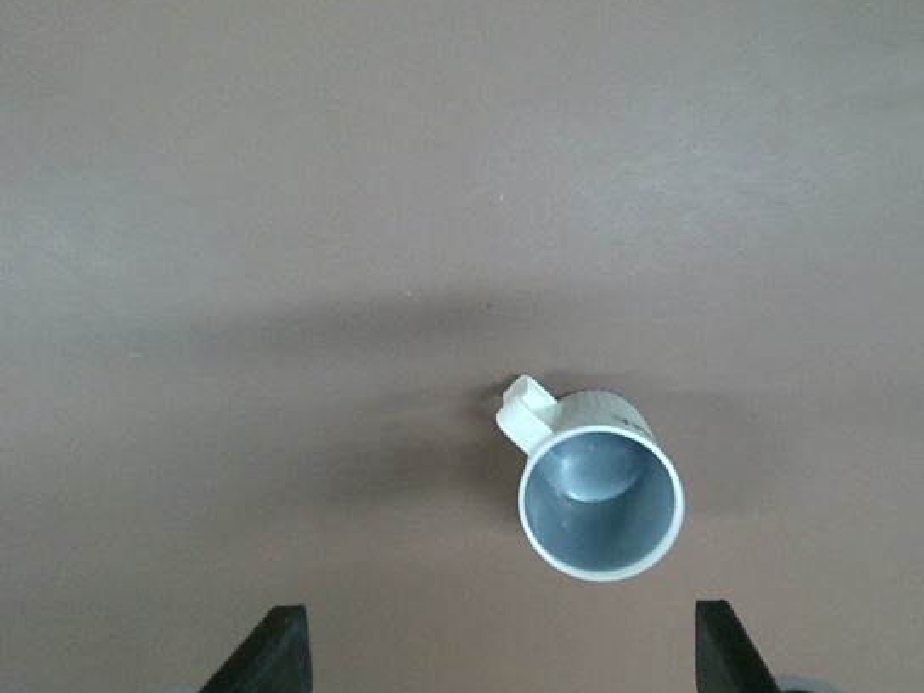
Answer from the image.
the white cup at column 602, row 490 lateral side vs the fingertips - right
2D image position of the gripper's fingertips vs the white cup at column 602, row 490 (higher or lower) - lower
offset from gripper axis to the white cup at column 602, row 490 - 0.05 m right; 0.04 m down
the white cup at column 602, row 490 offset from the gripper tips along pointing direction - 0.24 m
